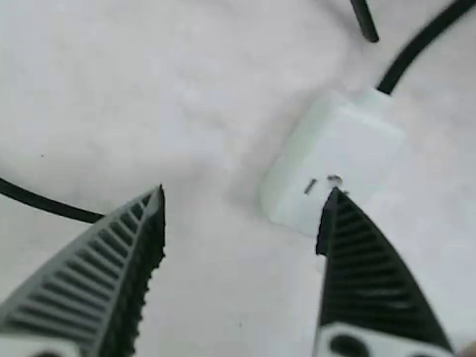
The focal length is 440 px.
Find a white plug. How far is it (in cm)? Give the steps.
Pixel: (343, 145)
Edges: (290, 226), (379, 92)
Apparent size = sqrt((379 - 290)**2 + (226 - 92)**2) = 161 px
Physical size ~ 6.3 cm
Distance from the camera = focal length * physical size / apparent size = 440 * 6.3 / 161 = 17.2 cm
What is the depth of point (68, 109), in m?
0.157
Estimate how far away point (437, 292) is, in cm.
19.5
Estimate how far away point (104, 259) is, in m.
0.097
